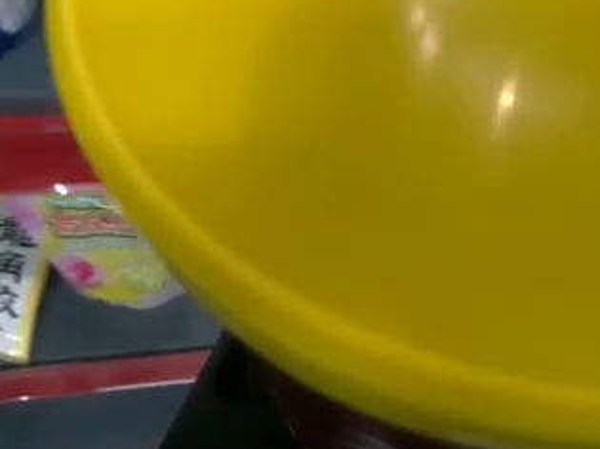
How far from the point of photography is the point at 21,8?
29.2 centimetres

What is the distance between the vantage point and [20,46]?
299 millimetres

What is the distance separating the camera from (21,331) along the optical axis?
2.189 feet

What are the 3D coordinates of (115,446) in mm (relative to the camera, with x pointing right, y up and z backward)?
(-284, -349, -1018)

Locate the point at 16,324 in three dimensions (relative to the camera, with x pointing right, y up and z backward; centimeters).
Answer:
(-28.0, -10.2, -66.8)

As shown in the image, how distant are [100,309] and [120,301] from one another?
0.027m

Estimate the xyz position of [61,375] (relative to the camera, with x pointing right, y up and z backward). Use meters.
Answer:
(-0.241, -0.157, -0.677)

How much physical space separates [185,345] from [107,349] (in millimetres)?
78

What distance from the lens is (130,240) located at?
60.4cm

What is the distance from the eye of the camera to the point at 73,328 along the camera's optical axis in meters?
0.684

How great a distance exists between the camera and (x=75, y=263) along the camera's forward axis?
0.634 metres

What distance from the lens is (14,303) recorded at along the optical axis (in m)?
0.673

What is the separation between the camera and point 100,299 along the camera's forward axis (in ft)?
2.241

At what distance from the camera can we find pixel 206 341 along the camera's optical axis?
2.225 ft
